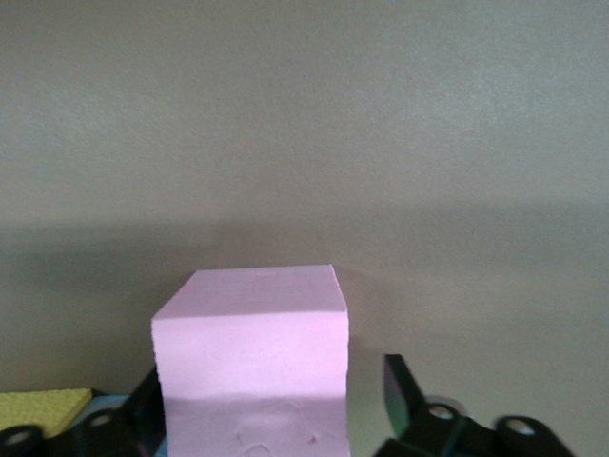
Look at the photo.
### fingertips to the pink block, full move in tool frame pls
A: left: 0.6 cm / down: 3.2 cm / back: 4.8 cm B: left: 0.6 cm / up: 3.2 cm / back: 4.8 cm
B

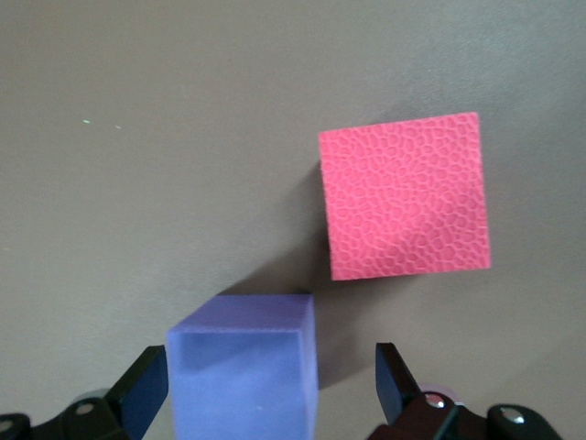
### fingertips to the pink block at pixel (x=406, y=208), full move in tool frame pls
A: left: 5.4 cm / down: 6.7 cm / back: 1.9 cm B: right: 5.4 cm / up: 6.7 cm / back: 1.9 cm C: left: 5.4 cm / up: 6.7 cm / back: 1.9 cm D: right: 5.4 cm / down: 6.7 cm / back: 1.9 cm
B

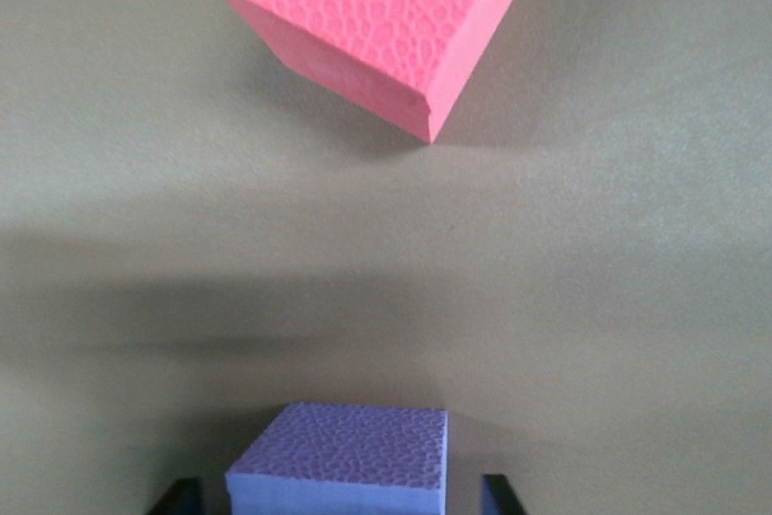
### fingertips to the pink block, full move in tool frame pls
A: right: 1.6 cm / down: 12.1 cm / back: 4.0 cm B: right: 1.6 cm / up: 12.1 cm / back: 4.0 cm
B

